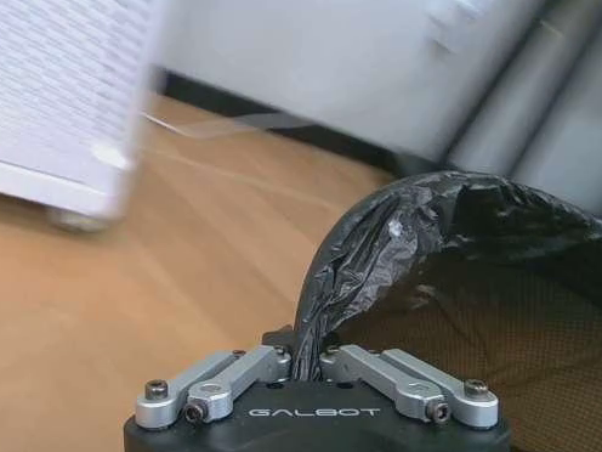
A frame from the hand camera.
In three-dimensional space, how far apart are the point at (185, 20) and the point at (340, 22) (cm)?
31.1 centimetres.
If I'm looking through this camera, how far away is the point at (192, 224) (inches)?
28.8 inches.
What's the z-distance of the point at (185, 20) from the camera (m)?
0.940 metres.
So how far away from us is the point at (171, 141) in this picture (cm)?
89.4 centimetres.
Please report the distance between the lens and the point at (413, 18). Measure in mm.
979 millimetres.
